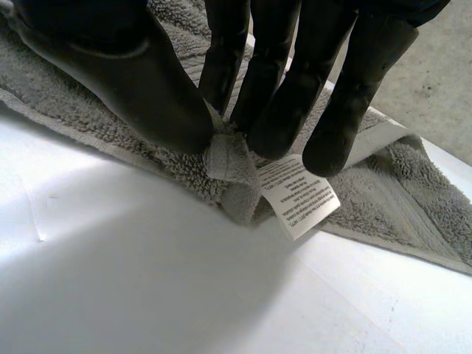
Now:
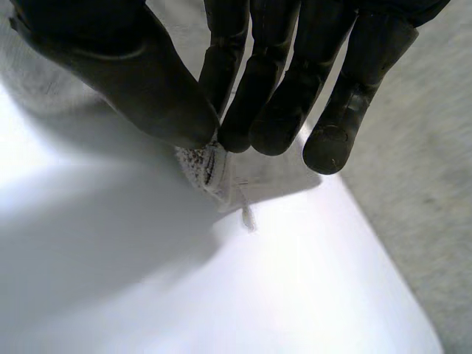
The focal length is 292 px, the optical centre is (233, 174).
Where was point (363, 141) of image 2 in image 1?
[457, 109]
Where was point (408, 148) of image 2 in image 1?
out of view
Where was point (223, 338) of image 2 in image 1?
out of view
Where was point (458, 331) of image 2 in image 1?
out of view
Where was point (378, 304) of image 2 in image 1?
out of view
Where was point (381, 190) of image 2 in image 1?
out of view
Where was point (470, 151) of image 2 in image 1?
out of view
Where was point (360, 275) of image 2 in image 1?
out of view
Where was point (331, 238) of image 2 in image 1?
out of view
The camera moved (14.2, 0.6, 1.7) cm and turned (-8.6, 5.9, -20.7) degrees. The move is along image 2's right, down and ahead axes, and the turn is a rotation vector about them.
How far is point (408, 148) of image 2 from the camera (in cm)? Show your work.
Match in image 1: out of view, so can't triangulate
Depth ≈ 48.6 cm
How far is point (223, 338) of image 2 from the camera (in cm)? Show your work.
Match in image 1: out of view, so can't triangulate
Depth ≈ 21.2 cm
